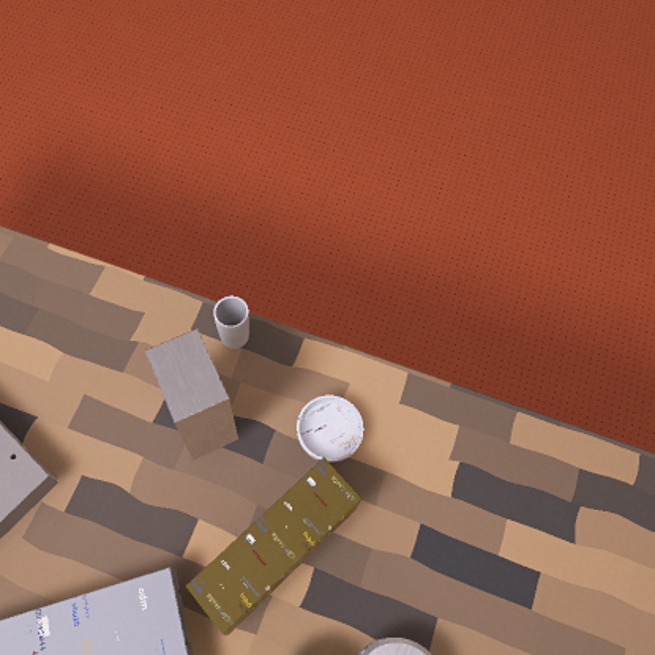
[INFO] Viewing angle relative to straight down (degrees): 24 deg
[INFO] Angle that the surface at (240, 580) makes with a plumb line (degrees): 90 deg
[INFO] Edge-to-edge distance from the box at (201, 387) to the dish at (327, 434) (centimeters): 6.0 centimetres
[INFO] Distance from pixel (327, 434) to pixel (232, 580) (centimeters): 17.5 centimetres
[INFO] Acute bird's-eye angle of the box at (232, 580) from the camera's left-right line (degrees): 44 deg
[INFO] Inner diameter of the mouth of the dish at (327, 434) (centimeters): 6.3 centimetres
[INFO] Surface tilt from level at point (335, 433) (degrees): 0 deg
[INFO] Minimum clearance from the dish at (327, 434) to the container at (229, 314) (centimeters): 9.7 centimetres
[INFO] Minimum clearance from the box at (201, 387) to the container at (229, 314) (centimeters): 3.7 centimetres
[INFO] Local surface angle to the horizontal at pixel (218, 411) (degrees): 89 deg
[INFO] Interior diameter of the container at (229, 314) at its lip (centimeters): 3.1 centimetres
